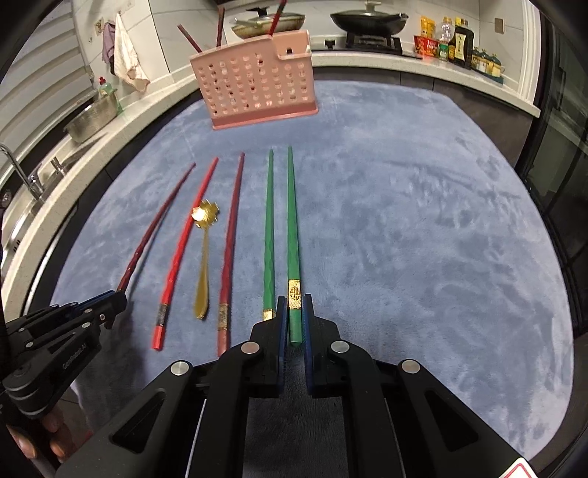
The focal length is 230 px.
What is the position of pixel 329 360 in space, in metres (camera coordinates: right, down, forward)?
(0.011, 0.038, 0.070)

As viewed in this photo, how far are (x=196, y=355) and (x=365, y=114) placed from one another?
38.7 centimetres

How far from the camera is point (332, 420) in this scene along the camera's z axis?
108 millimetres

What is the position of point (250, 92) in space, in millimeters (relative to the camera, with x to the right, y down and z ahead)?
(-70, -241, 290)

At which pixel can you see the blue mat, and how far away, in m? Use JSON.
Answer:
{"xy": [422, 239], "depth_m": 0.171}

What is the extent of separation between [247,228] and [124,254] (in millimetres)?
158

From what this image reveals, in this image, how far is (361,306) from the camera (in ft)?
0.490

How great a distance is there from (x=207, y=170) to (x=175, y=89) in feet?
1.755

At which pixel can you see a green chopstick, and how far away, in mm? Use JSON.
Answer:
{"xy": [293, 228], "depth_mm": 191}

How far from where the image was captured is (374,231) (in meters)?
0.183

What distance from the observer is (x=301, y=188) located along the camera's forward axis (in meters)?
0.224

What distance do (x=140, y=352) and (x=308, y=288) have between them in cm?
15.5

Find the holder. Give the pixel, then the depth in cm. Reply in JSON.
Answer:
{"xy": [257, 81], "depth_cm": 27.5}

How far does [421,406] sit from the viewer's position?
1.70 inches

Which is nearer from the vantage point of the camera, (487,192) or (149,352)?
(149,352)

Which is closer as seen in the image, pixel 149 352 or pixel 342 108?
pixel 149 352

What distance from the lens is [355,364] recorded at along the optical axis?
0.208ft

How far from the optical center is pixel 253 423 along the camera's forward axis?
0.112 metres

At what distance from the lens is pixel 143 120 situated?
420 millimetres

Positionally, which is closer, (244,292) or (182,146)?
(244,292)
